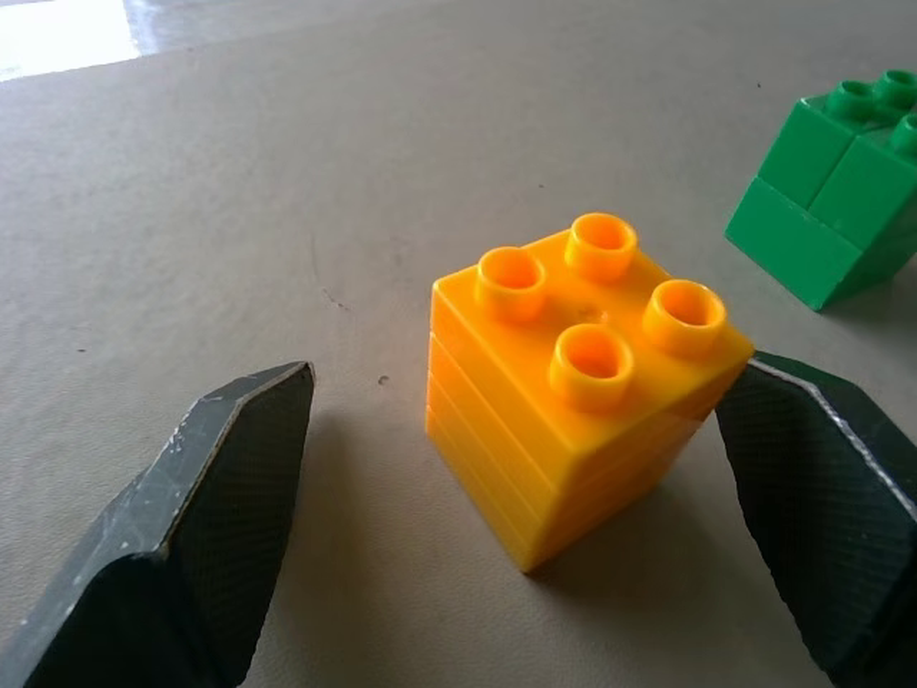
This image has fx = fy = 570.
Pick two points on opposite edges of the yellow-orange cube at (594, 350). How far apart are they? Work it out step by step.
Real size: about 4.9 cm
Endpoints: (443, 454), (694, 282)
Size in pixels = sqrt((694 - 443)^2 + (454 - 282)^2) = 304 px
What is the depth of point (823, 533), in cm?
6.8
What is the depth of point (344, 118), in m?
0.183
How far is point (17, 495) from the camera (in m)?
0.092
